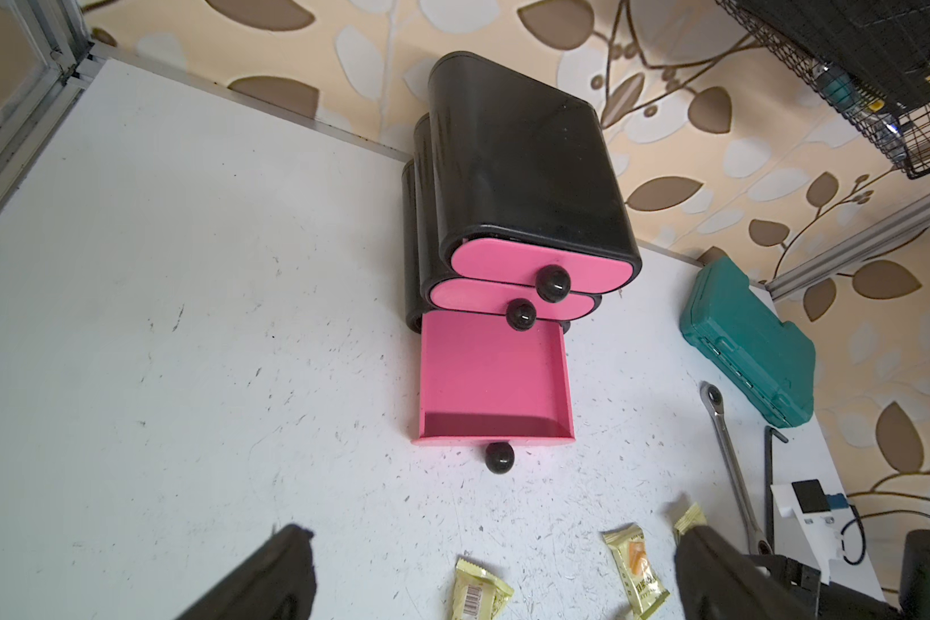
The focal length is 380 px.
- Estimate how much forward motion is left before the fingertips come level with the bottom drawer near x=494, y=373.
(A) 0.152 m
(B) 0.302 m
- B
- Suppose you drive the end effector forward by 0.3 m. Would you still come up short of the pale yellow cookie packet near x=646, y=591?
(A) Yes
(B) No
- B
- Quick one: lateral offset from the jaws to the pale yellow cookie packet near x=646, y=591?
(A) right 0.160 m
(B) left 0.160 m
- A
- How much up or down, in gripper terms, separates the jaws' aim from the pale yellow cookie packet near x=646, y=591?
(A) down 0.338 m
(B) up 0.338 m
- A
